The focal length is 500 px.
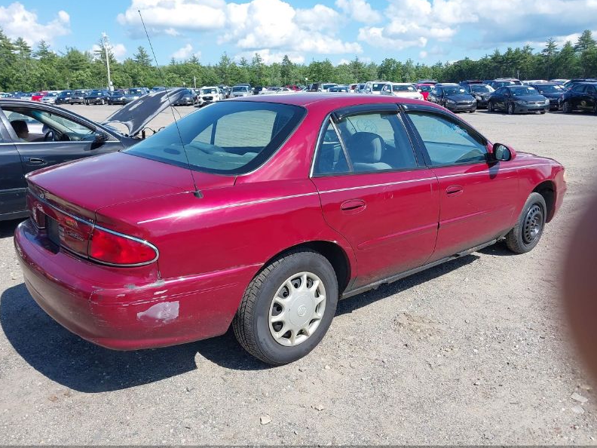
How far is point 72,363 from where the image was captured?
127 inches

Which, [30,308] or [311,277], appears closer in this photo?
[311,277]

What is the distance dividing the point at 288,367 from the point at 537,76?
8933 cm

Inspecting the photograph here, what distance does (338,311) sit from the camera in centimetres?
403

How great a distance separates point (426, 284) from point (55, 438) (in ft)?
10.3

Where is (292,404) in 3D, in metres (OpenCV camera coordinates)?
(-0.03, 1.02, 2.86)

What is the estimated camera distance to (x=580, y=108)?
25870 millimetres

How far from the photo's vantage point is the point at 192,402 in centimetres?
287

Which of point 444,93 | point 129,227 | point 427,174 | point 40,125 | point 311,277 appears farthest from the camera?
point 444,93

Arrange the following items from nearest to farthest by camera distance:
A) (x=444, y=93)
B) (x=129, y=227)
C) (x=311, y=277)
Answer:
1. (x=129, y=227)
2. (x=311, y=277)
3. (x=444, y=93)

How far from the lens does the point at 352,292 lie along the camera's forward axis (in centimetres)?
357

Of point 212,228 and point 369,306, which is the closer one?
point 212,228

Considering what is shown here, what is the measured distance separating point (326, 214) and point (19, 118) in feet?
15.5

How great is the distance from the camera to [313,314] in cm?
326

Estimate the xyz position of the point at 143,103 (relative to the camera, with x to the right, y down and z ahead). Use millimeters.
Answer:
(-2249, -1746, 7272)

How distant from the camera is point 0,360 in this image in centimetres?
325

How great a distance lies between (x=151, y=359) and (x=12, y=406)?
82 centimetres

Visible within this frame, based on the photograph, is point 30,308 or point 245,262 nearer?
point 245,262

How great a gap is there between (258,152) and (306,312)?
1060mm

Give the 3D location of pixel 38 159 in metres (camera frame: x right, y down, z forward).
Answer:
(-3.03, -0.75, 5.81)

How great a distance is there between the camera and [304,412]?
2793mm

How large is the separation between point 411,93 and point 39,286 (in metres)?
28.6

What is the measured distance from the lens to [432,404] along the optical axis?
2.87 m
